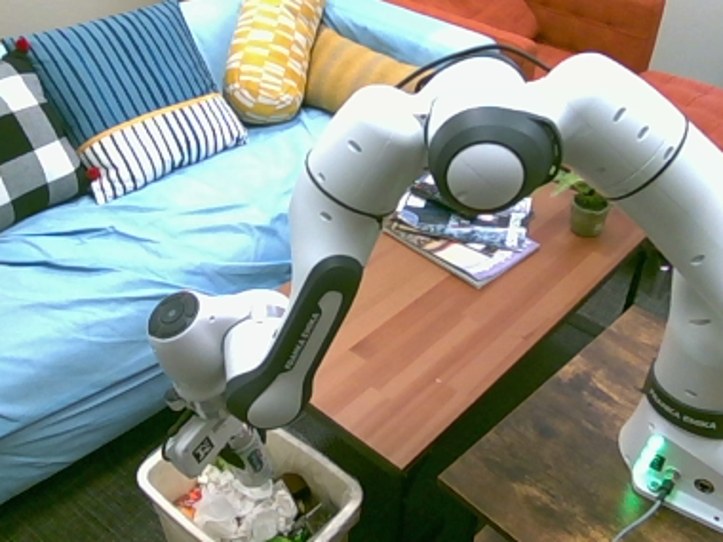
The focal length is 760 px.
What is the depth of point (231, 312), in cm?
91.5
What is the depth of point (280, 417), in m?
0.877
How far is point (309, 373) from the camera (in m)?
0.862
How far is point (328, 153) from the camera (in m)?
0.784
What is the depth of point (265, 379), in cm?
84.9
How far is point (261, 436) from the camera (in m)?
1.135
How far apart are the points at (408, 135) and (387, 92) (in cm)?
4.9
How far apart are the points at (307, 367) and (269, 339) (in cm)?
6.6
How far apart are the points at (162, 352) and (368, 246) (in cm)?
28.5
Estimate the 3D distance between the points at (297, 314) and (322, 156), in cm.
17.1
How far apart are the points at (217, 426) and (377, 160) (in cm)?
47.6
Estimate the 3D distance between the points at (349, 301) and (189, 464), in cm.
36.3
